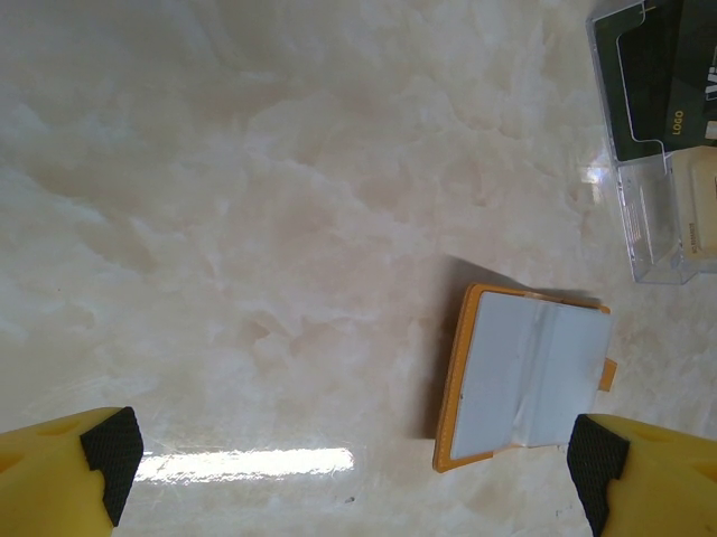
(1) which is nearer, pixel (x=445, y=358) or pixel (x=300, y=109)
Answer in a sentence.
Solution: Pixel (x=300, y=109) is the nearer one.
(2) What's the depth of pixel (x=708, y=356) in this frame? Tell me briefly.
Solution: Roughly 42.9 centimeters.
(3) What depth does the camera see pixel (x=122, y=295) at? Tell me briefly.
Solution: 16.7 centimeters from the camera.
